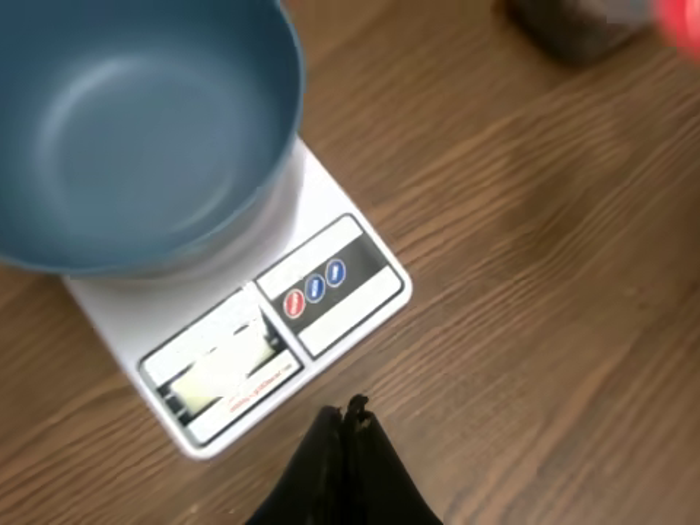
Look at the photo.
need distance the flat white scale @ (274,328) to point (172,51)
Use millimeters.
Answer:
roughly 162 millimeters
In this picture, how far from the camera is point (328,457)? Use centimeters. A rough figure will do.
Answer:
roughly 7 centimeters
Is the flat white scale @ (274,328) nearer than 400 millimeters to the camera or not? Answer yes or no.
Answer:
yes
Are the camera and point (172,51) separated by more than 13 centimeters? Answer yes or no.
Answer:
yes
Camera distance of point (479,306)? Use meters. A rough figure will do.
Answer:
roughly 0.29 meters
